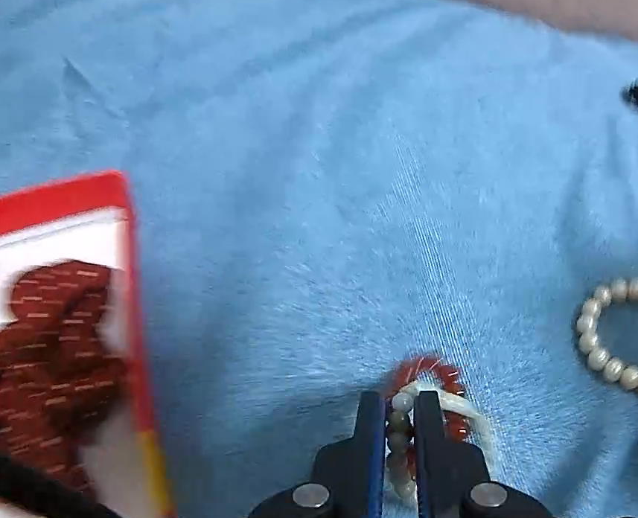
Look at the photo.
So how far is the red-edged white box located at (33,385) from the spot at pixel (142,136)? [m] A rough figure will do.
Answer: 0.16m.
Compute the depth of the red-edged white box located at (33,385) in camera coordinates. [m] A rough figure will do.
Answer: 0.12m.
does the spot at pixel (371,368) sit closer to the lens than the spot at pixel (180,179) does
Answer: Yes.
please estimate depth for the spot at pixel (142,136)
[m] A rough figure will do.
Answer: 0.24m.
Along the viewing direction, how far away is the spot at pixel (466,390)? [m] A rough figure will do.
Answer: 0.16m.
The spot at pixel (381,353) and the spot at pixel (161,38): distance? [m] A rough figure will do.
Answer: 0.28m.
